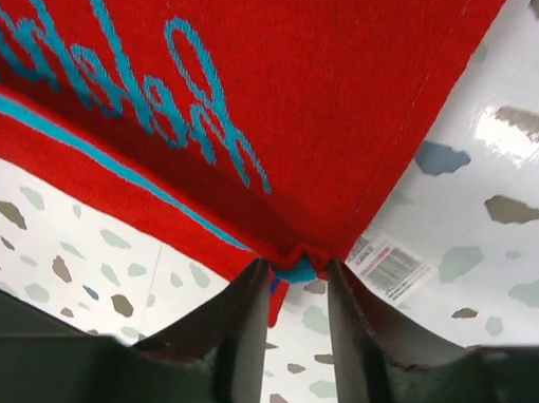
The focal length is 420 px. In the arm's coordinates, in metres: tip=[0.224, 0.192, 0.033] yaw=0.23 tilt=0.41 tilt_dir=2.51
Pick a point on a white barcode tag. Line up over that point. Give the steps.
White barcode tag: pixel (388, 267)
Spot straight below the gripper: (311, 238)
Error right in the picture ≈ 0.031 m
Error up in the picture ≈ -0.016 m
Picture right, in the arm's axes = (cos(yaw), sin(yaw)) = (cos(0.23), sin(0.23)) = (0.974, 0.228)
Picture up, in the arm's axes = (-sin(yaw), cos(yaw)) = (-0.228, 0.974)
Move = error right * picture right + error up * picture up = 0.031 * (0.974, 0.228) + (-0.016) * (-0.228, 0.974) = (0.034, -0.009) m
Target = tip + move = (0.224, 0.192) + (0.034, -0.009) = (0.258, 0.183) m
Distance to move = sqrt(0.034^2 + (-0.009)^2) = 0.035 m
Lined up already (within 0.02 m)? 0.035 >= 0.02, so no
